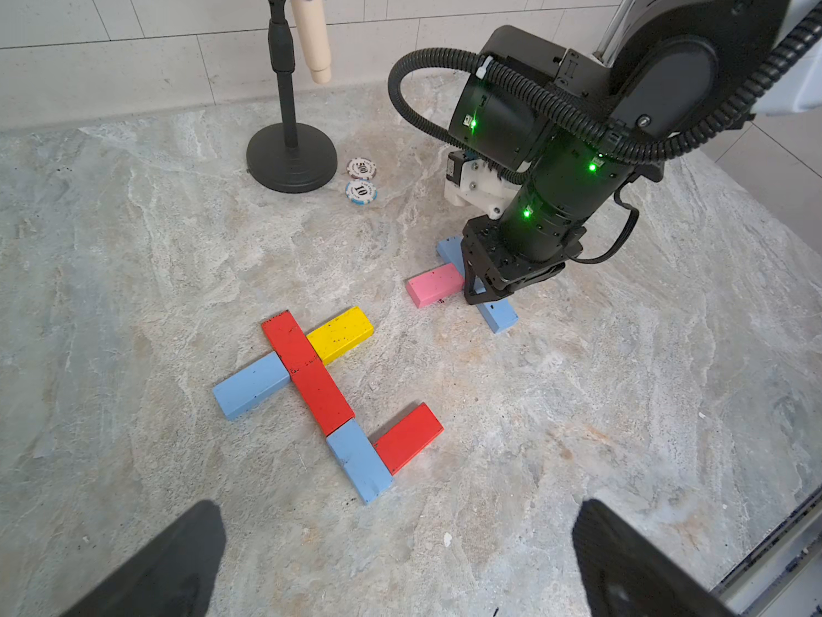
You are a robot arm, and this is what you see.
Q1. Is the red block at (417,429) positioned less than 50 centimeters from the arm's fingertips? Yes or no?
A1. yes

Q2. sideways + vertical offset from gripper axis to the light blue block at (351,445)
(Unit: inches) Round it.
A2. left 2 inches / down 6 inches

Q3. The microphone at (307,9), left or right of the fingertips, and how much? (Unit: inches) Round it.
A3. left 4 inches

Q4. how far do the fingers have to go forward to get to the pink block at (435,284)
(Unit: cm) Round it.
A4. 31 centimeters

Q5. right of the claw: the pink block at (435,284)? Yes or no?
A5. yes

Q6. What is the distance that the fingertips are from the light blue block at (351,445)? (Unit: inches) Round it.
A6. 9 inches

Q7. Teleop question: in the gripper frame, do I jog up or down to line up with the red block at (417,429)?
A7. down

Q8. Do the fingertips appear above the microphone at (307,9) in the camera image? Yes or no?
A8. no

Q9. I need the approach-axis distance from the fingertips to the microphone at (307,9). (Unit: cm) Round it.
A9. 39 centimeters

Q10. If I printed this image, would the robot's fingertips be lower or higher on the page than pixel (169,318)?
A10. lower

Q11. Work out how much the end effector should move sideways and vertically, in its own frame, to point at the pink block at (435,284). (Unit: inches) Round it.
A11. right 2 inches / down 3 inches

